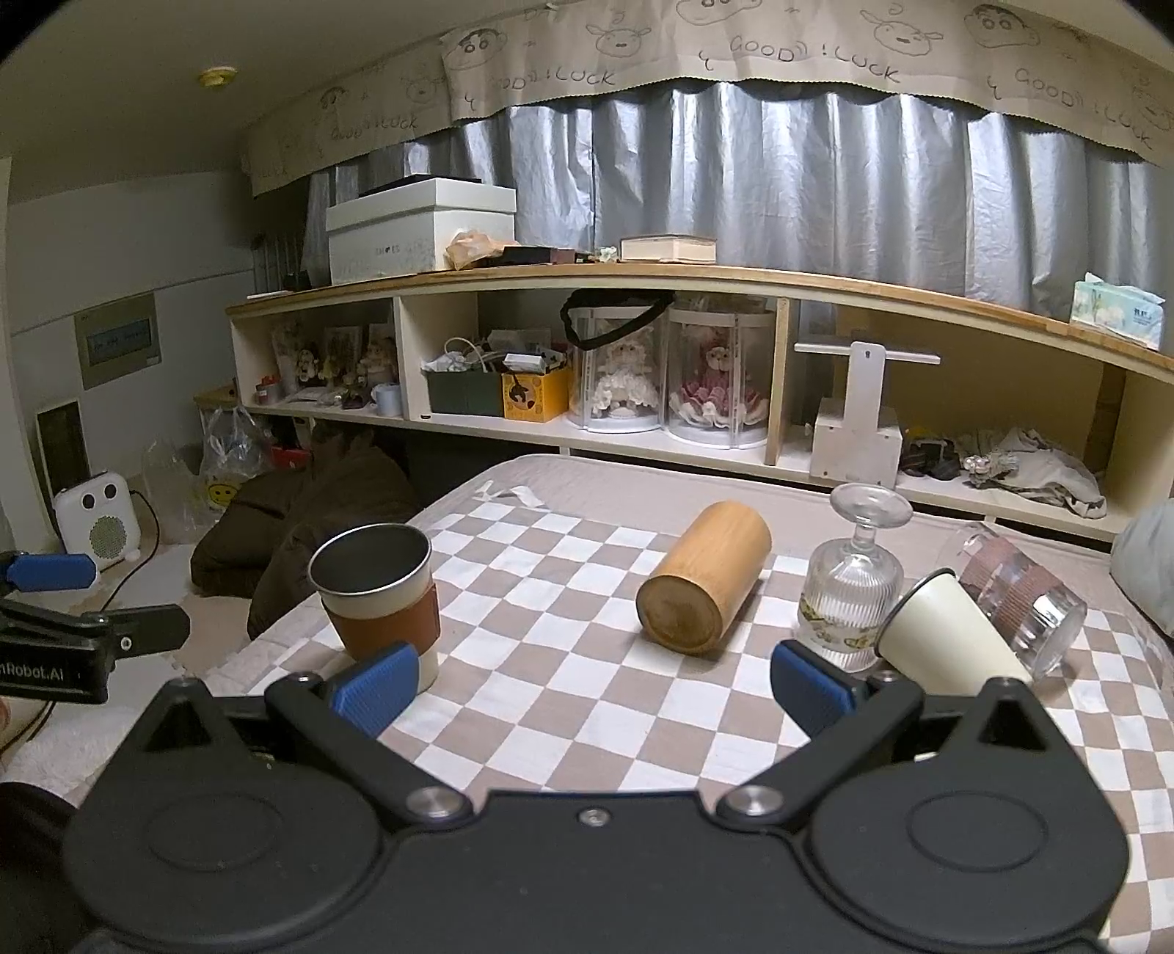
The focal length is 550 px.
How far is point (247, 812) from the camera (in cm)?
4.6
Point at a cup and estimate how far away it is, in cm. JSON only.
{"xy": [360, 604], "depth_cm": 29.2}
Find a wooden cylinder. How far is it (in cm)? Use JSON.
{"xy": [690, 597], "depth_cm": 36.3}
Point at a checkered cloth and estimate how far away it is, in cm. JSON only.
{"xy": [552, 693], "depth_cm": 35.2}
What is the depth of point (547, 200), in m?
1.032
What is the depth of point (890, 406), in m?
0.853
